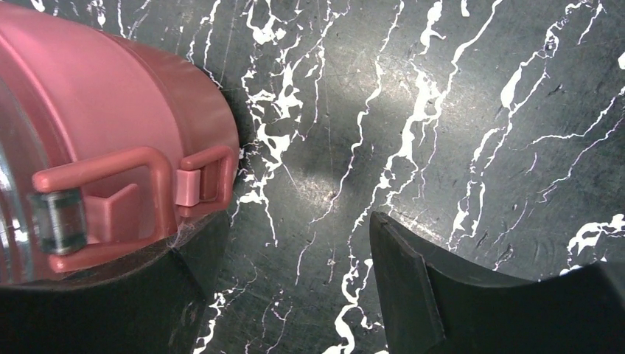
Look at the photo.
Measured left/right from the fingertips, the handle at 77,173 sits 6.1 centimeters left.
